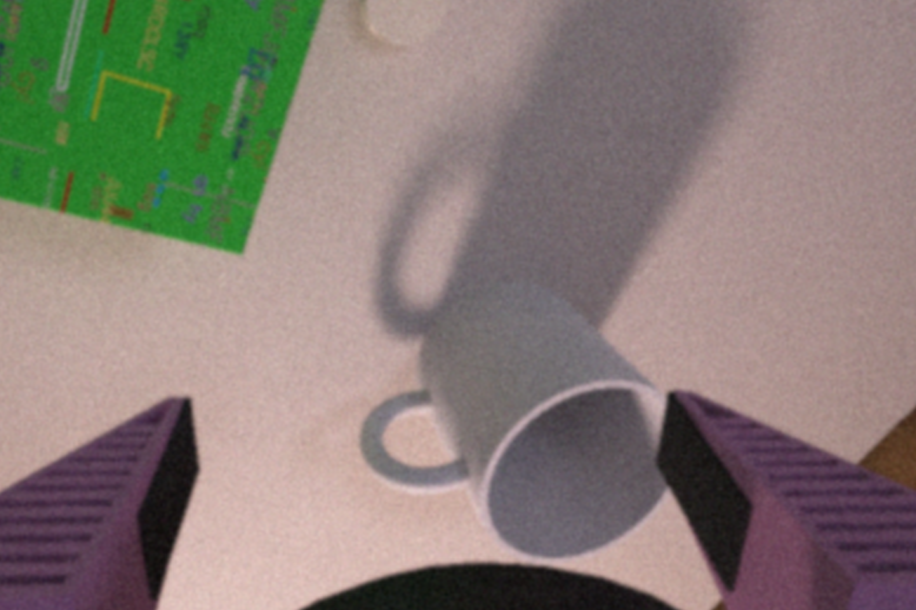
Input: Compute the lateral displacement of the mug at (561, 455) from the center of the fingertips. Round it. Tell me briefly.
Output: From here, 8 centimetres to the right.
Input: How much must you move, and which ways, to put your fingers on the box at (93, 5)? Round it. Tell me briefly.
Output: 8 centimetres to the left, 7 centimetres up and 7 centimetres forward.
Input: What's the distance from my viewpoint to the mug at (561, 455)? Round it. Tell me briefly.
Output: Close to 33 centimetres.
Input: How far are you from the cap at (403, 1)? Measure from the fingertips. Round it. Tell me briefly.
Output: About 18 centimetres from the cap at (403, 1).
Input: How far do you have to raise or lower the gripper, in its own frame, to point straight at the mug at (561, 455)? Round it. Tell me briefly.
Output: 14 centimetres down in the tool frame.
